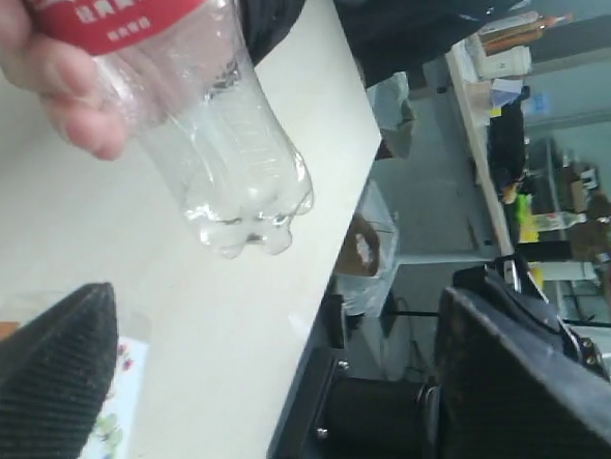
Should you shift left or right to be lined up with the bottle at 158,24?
left
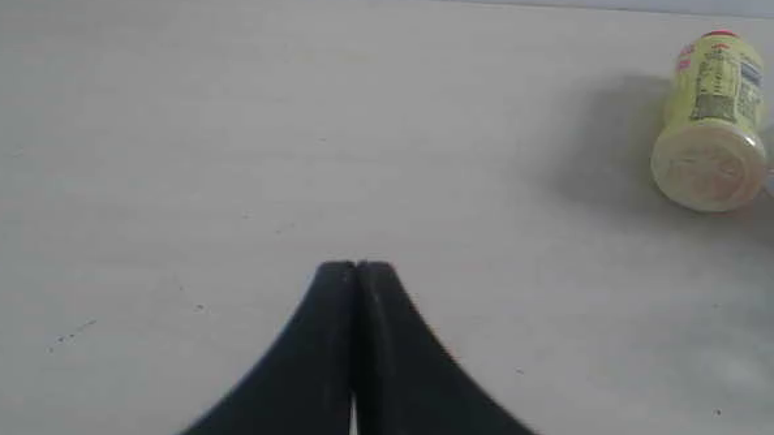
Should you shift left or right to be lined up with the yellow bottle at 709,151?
right
